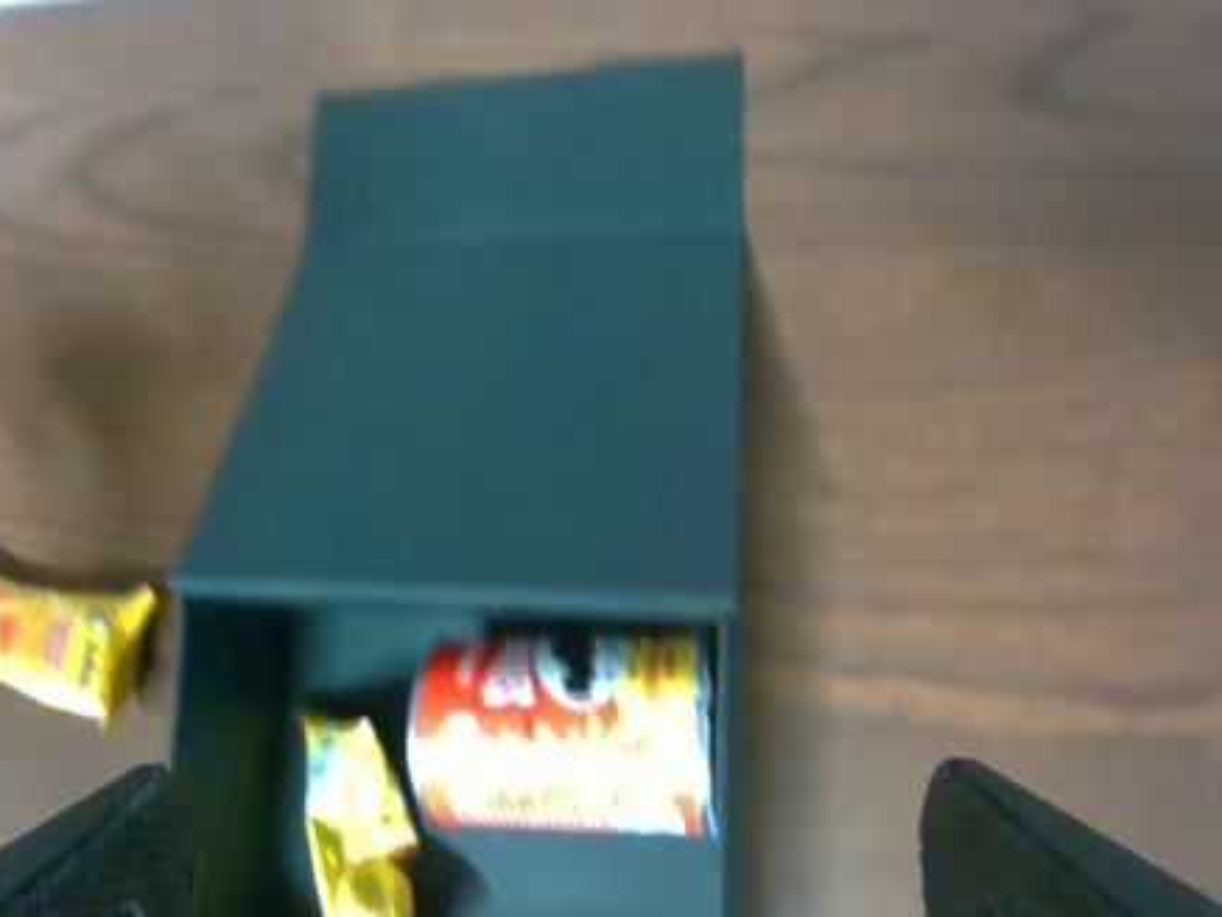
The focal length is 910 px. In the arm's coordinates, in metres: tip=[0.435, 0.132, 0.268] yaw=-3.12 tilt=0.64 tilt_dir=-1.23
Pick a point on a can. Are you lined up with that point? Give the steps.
Can: pixel (560, 731)
Where the gripper would land if it went straight down: (690, 716)
Gap right in the image ≈ -0.042 m
Gap up in the image ≈ -0.005 m
Image right, in the arm's axes = (cos(yaw), sin(yaw)) = (cos(-3.12), sin(-3.12)) = (-1.000, -0.022)
Image up, in the arm's axes = (-sin(yaw), cos(yaw)) = (0.022, -1.000)
Move = gap right × image right + gap up × image up = -0.042 × (-1.000, -0.022) + (-0.005) × (0.022, -1.000) = (0.042, 0.006) m
New position = tip + move = (0.435, 0.132) + (0.042, 0.006) = (0.477, 0.138) m
Distance to move = √(0.042² + 0.006²) = 0.042 m
Lined up (within 0.02 m)? 0.042 ≥ 0.02, so no
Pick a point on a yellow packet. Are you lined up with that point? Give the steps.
Yellow packet: pixel (362, 828)
Where the gripper would land if it went straight down: (690, 716)
Gap right in the image ≈ -0.130 m
Gap up in the image ≈ -0.047 m
Image right, in the arm's axes = (cos(yaw), sin(yaw)) = (cos(-3.12), sin(-3.12)) = (-1.000, -0.022)
Image up, in the arm's axes = (-sin(yaw), cos(yaw)) = (0.022, -1.000)
Move = gap right × image right + gap up × image up = -0.130 × (-1.000, -0.022) + (-0.047) × (0.022, -1.000) = (0.129, 0.050) m
New position = tip + move = (0.435, 0.132) + (0.129, 0.050) = (0.564, 0.182) m
Distance to move = √(0.129² + 0.050²) = 0.138 m
Lined up (within 0.02 m)? 0.138 ≥ 0.02, so no
